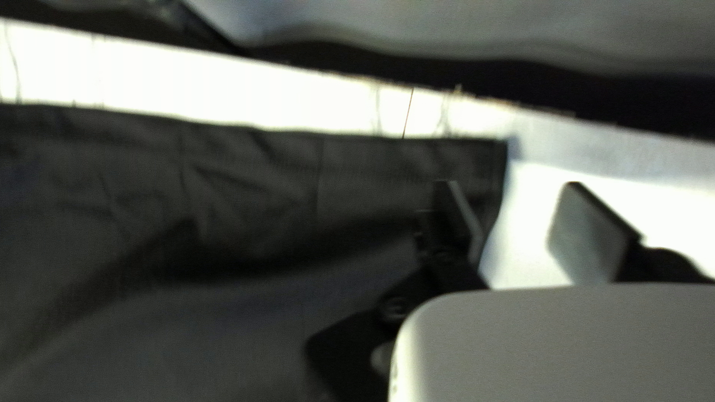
### What's the camera depth reading for the spot at (194, 276)? A rough figure will do. Reply in plain English.
From the lens, the spot at (194, 276) is about 241 millimetres away.

### Say which is more distant from the camera: the spot at (516, 175) or the spot at (398, 376). Reply in plain English.
Of the spot at (516, 175) and the spot at (398, 376), the more remote from the camera is the spot at (516, 175).

### how far away is the spot at (268, 375) from the camera in this shot
A rough figure will do. Reply in plain English.
The spot at (268, 375) appears at a camera distance of 243 millimetres.

### Which is the more distant of the spot at (45, 328) and the spot at (467, 322)? Reply in plain English.
In this photo, of the spot at (45, 328) and the spot at (467, 322), the more distant one is the spot at (45, 328).

### I want to know how far the spot at (582, 76) is from the camera. A rough figure will do. Reply in plain English.
Relative to the camera, the spot at (582, 76) sits at a depth of 209 millimetres.

### How far apart, point to point, are the spot at (45, 328) and the spot at (516, 175)? A rough figure will do. Reply in plain English.
The segment joining the spot at (45, 328) and the spot at (516, 175) has a length of 302 millimetres.

